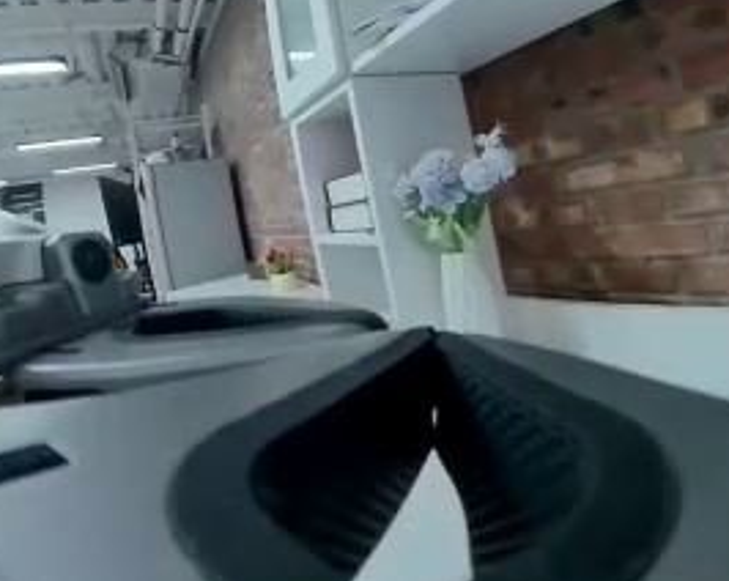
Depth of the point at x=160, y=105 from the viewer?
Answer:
Roughly 380.6 cm.
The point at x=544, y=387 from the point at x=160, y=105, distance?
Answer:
464.3 cm or so.
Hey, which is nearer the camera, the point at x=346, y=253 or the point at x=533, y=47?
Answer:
The point at x=533, y=47 is closer.
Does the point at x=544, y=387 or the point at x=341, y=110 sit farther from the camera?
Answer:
The point at x=341, y=110, it's more distant.
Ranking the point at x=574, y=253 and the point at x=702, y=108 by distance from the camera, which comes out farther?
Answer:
The point at x=574, y=253, by depth.
